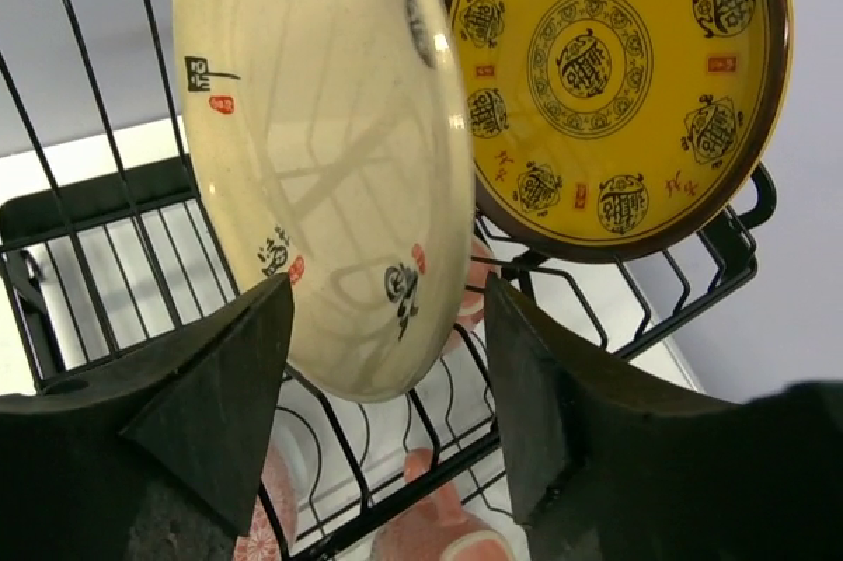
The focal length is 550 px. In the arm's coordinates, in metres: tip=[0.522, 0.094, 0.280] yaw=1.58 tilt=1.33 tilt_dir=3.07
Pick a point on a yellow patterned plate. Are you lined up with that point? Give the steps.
Yellow patterned plate: pixel (620, 14)
Spot straight below the gripper: (290, 401)
Offset right in the picture ≈ 0.078 m
Offset up in the picture ≈ 0.102 m
Picture right, in the arm's axes = (cos(yaw), sin(yaw)) = (cos(1.58), sin(1.58)) = (-0.009, 1.000)
Picture up, in the arm's axes = (-sin(yaw), cos(yaw)) = (-1.000, -0.009)
Move = offset right × picture right + offset up × picture up = 0.078 × (-0.009, 1.000) + 0.102 × (-1.000, -0.009) = (-0.103, 0.077) m
Goal = tip + move = (0.522, 0.094) + (-0.103, 0.077) = (0.419, 0.171) m
Distance to move = √((-0.103)² + 0.077²) = 0.129 m
Lined up (within 0.02 m)? 0.129 ≥ 0.02, so no
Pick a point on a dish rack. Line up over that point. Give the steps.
Dish rack: pixel (55, 265)
Spot straight below the gripper: (290, 401)
Offset right in the picture ≈ -0.159 m
Offset up in the picture ≈ 0.078 m
Picture right, in the arm's axes = (cos(yaw), sin(yaw)) = (cos(1.58), sin(1.58)) = (-0.009, 1.000)
Picture up, in the arm's axes = (-sin(yaw), cos(yaw)) = (-1.000, -0.009)
Move = offset right × picture right + offset up × picture up = -0.159 × (-0.009, 1.000) + 0.078 × (-1.000, -0.009) = (-0.077, -0.160) m
Goal = tip + move = (0.522, 0.094) + (-0.077, -0.160) = (0.445, -0.066) m
Distance to move = √((-0.077)² + (-0.160)²) = 0.178 m
Lined up to begin with (within 0.02 m)? 0.178 ≥ 0.02, so no
